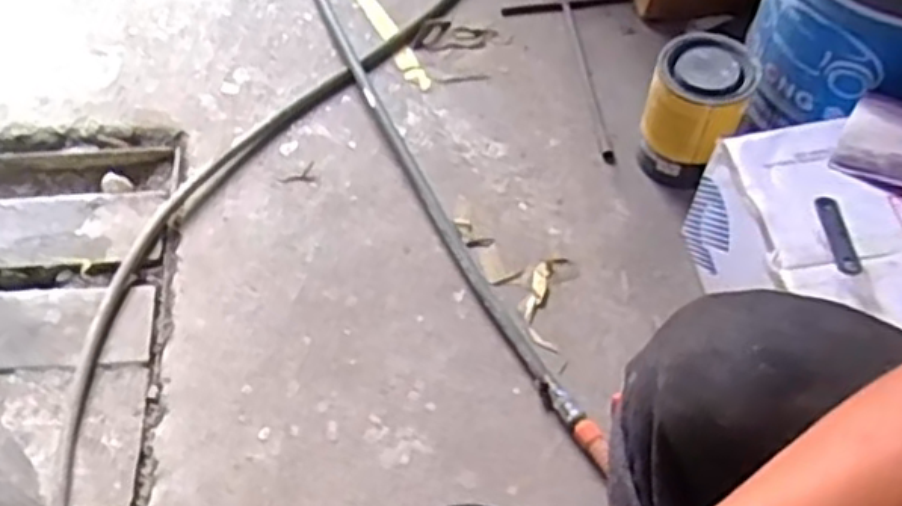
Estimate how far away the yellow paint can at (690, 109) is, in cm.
104.3
